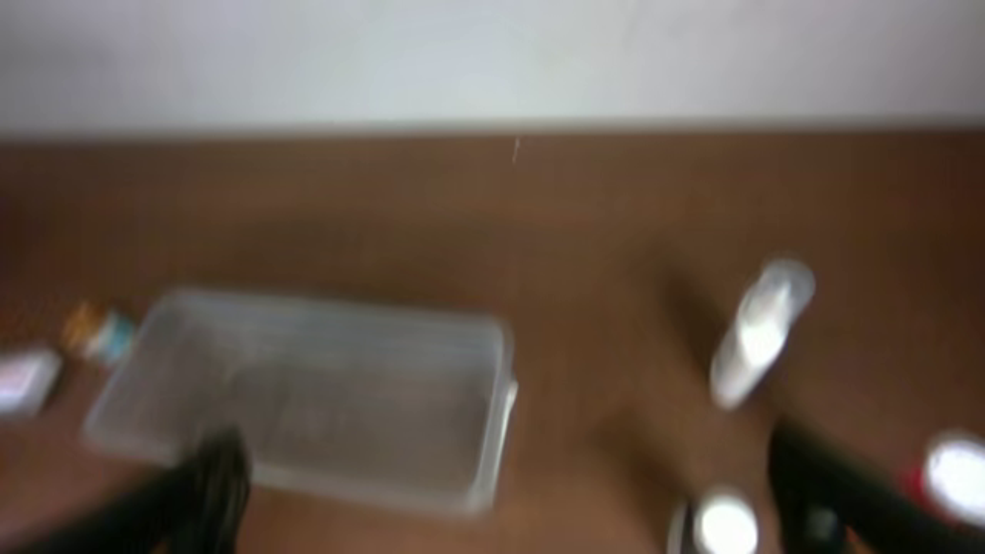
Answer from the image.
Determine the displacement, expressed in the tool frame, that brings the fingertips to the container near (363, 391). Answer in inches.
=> left: 4.7, down: 8.7, forward: 12.1
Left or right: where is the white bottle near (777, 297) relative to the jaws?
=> right
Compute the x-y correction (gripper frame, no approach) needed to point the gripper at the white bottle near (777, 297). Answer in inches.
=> right: 7.3, down: 3.0
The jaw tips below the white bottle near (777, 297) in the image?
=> yes
